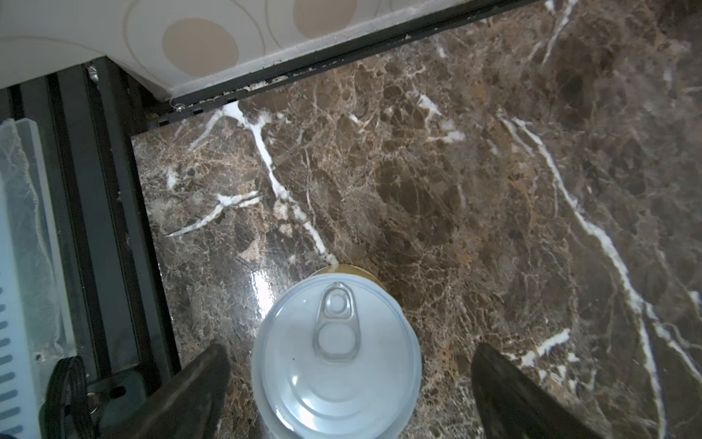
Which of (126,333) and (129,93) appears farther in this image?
(129,93)

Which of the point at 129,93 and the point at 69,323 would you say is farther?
the point at 129,93

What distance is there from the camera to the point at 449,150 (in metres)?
0.18

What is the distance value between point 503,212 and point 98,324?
0.29 metres

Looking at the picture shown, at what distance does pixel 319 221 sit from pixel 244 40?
162mm

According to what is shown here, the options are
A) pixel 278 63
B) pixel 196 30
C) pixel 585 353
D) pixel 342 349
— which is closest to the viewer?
pixel 342 349

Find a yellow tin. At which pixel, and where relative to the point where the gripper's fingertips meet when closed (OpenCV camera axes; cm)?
(336, 361), offset (-0.4, 0.9, 1.6)

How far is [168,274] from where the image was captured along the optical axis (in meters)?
0.17

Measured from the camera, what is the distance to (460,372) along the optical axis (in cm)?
16.5

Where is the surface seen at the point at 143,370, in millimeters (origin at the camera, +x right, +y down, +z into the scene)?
(-130, 89, 156)

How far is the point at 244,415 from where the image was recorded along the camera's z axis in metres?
0.17

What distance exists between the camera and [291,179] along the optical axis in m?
0.18

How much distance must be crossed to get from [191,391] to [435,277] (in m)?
0.15

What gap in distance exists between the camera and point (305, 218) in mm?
178

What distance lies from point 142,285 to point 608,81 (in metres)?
0.37

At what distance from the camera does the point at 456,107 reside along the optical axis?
18.4 cm

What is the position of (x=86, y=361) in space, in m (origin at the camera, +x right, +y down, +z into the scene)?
(-0.163, 0.083, 0.153)

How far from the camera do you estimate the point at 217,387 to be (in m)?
0.09
